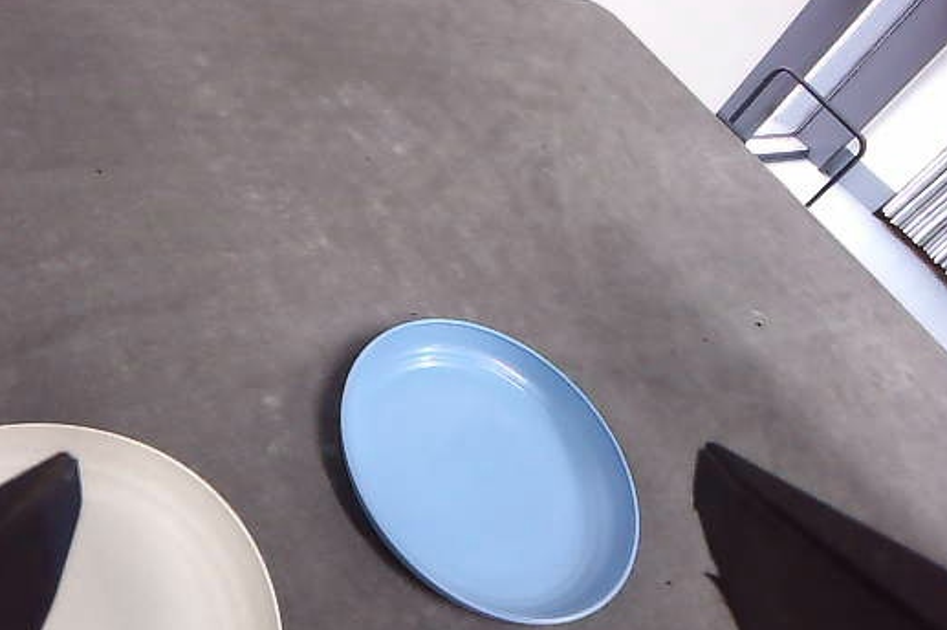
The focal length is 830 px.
For the fingertips, which is closer: the blue plate located at [488, 462] or the white plate located at [167, 603]?
A. the white plate B. the blue plate
A.
